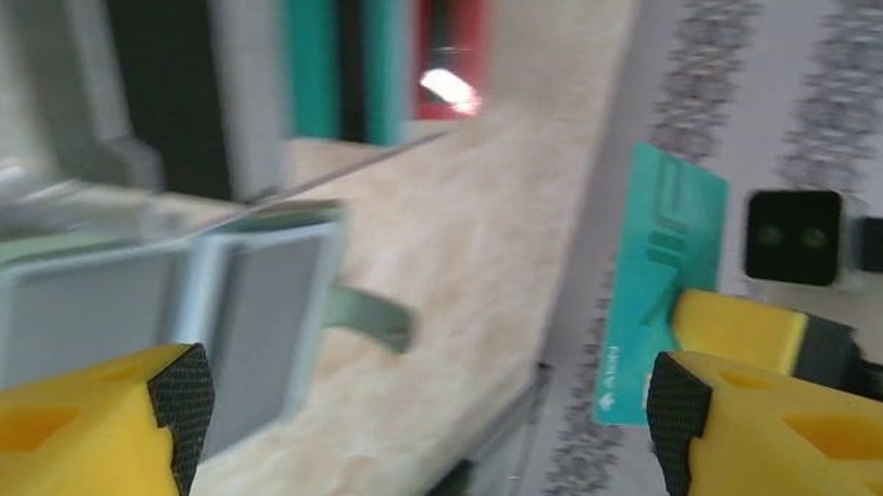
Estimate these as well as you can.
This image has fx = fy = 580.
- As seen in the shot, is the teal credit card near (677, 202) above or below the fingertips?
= above
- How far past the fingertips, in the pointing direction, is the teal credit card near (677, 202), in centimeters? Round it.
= 10
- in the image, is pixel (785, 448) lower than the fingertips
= yes
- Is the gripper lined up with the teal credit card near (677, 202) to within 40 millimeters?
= no
